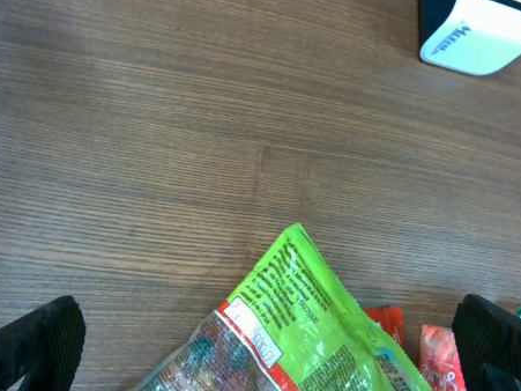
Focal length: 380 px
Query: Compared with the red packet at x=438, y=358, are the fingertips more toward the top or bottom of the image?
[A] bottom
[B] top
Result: B
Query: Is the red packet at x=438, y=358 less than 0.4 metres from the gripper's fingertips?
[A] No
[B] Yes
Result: B
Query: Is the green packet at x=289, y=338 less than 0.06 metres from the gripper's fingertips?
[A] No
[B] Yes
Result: A
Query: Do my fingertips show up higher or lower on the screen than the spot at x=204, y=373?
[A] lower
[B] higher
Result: B
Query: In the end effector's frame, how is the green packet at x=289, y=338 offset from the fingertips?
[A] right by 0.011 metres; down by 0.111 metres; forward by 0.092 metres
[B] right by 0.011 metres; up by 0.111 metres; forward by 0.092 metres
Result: A
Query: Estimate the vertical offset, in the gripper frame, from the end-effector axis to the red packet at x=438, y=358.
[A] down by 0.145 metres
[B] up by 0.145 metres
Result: A
